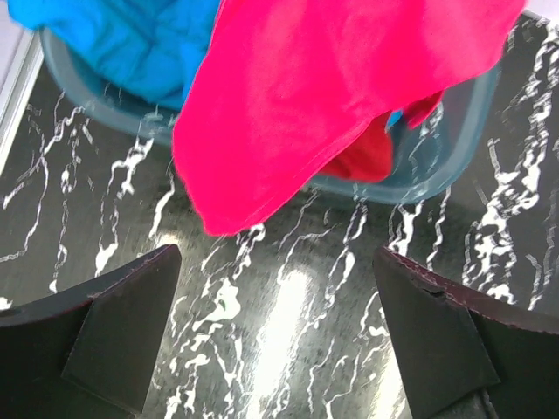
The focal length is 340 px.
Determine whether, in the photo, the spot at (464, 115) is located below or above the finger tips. The spot at (464, 115) appears above the finger tips in the photo.
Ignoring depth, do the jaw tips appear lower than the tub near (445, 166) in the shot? Yes.
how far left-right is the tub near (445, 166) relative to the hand The lateral shift required before the jaws line up with the tub near (445, 166) is 0.144 metres to the right.
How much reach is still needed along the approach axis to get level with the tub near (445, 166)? The approach-axis offset between the TCP and the tub near (445, 166) is 0.139 metres.
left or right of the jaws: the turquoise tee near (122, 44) Compared with the jaws, the turquoise tee near (122, 44) is off to the left.
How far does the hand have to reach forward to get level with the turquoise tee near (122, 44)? Looking down the gripper's axis, the fingertips are behind the turquoise tee near (122, 44) by 0.206 metres.
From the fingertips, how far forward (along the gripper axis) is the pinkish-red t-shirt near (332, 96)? Moving straight along its axis, the tool tip reaches the level of the pinkish-red t-shirt near (332, 96) after 0.113 metres.
